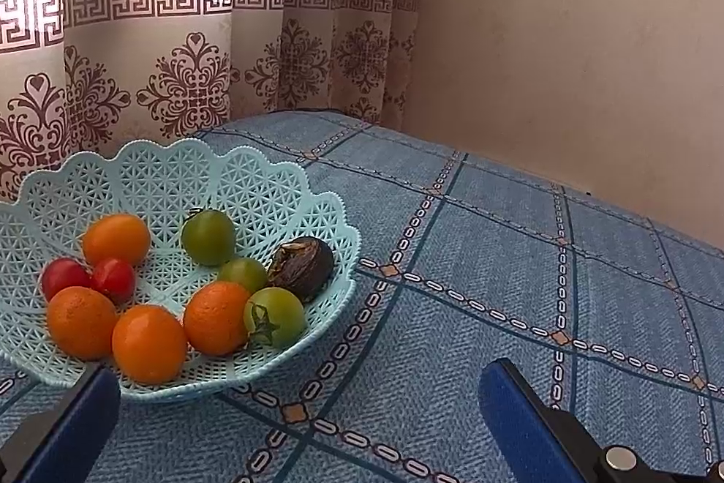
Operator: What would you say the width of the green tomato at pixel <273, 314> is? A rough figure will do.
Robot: 0.03 m
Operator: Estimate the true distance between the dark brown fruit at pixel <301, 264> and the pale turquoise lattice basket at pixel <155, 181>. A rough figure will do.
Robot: 0.15 m
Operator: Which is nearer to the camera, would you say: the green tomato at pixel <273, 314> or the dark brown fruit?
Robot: the green tomato
